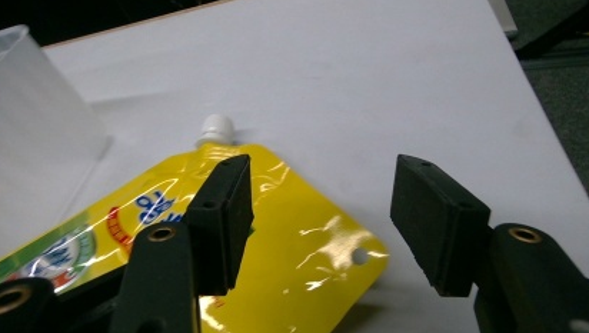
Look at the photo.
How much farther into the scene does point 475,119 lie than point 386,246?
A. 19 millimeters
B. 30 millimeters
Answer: B
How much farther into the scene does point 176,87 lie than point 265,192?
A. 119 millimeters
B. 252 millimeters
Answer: A
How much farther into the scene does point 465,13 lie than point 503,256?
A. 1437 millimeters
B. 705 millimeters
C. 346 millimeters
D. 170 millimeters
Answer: D
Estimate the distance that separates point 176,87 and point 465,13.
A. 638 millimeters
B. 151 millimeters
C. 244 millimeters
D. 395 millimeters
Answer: C
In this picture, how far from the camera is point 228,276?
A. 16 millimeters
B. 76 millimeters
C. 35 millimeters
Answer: B
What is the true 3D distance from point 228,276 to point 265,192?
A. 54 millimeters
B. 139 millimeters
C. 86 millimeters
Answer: C
